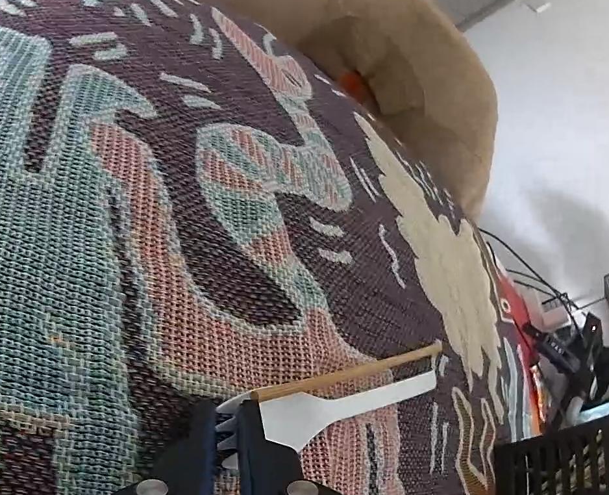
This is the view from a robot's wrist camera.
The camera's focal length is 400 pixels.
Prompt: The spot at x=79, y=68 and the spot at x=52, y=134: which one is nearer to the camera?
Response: the spot at x=52, y=134

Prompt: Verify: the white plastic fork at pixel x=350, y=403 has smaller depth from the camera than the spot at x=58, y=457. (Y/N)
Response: N

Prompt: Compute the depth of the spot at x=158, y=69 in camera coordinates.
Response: Somewhere near 0.180m.

